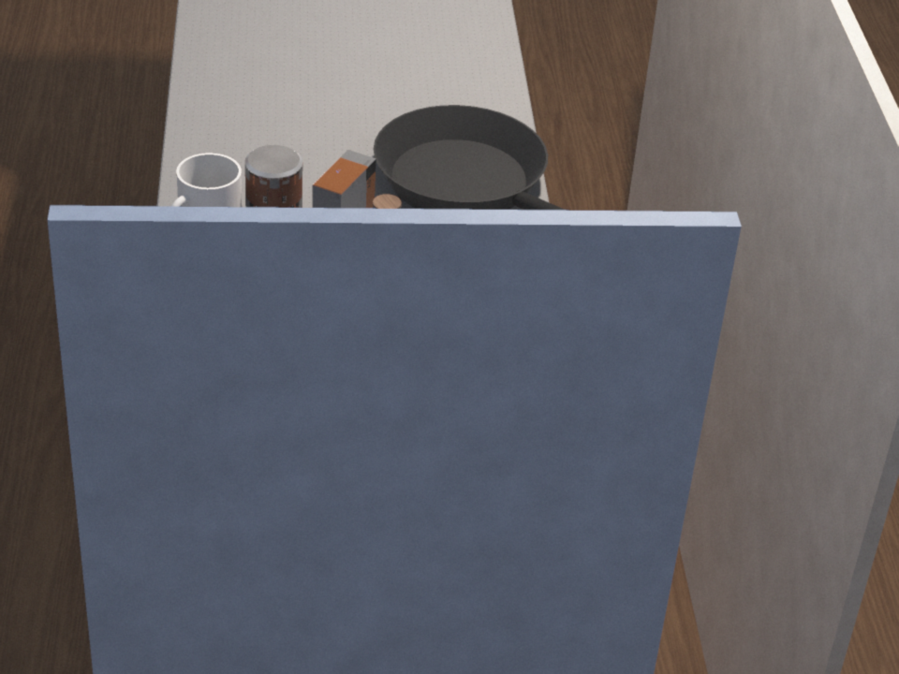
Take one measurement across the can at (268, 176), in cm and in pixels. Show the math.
True span ≈ 7.1 cm
Edges: (245, 176), (302, 176)
Apparent span = 302 - 245 = 57 px
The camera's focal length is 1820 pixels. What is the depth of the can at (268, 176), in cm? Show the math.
Distance = focal length · true span / apparent span = 1820 · 7.1 / 57 = 226.7 cm
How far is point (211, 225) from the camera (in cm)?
143.3
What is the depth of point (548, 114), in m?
4.168
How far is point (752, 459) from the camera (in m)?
2.628
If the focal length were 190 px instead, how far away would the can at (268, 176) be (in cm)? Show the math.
Distance = focal length · true span / apparent span = 190 · 7.1 / 57 = 23.7 cm
